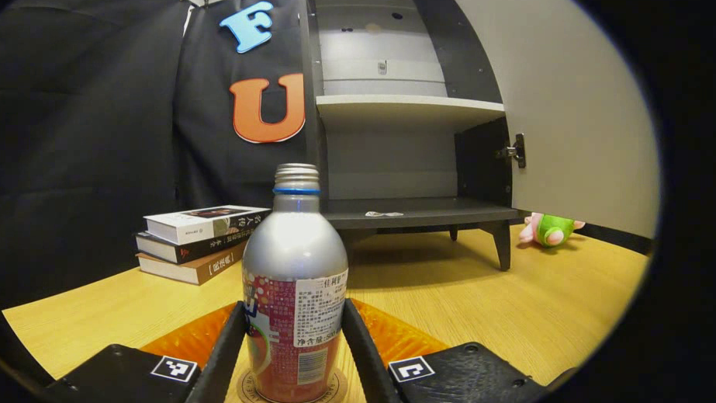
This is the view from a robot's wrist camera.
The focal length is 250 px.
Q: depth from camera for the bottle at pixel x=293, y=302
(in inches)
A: about 4.2 in
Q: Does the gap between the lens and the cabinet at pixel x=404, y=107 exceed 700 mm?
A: no
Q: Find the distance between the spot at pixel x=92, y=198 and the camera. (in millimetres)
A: about 417 mm
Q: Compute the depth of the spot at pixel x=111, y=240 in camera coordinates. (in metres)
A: about 0.476 m
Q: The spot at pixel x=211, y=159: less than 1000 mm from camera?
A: yes
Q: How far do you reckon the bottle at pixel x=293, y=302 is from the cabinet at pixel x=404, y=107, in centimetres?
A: about 34.6 cm
